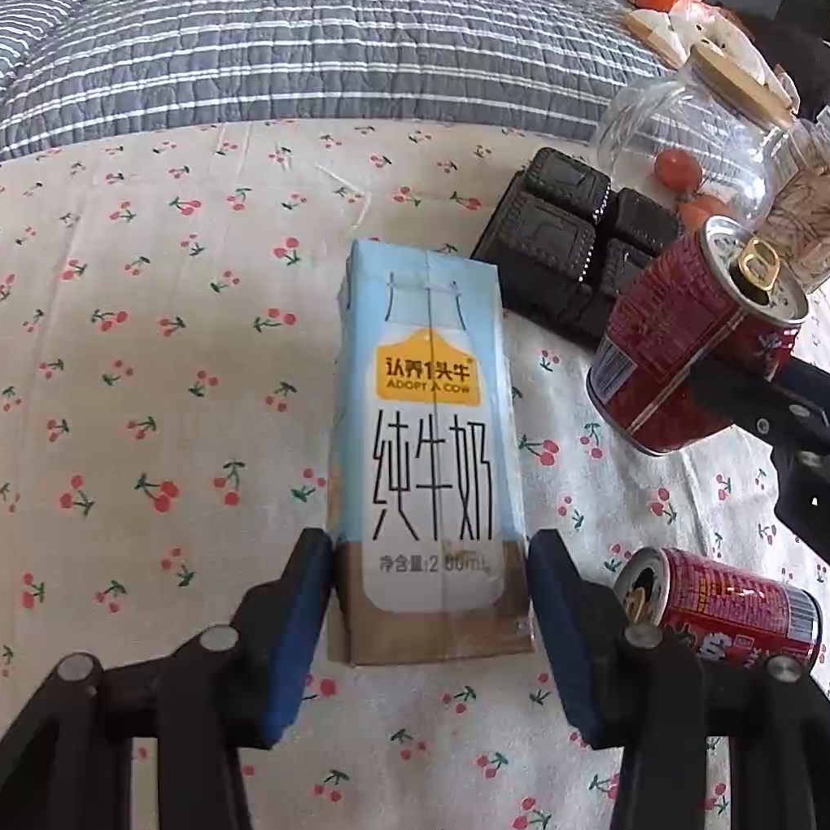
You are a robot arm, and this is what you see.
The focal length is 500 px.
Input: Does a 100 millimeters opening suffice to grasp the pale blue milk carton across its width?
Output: Yes.
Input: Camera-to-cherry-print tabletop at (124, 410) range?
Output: 175 millimeters.
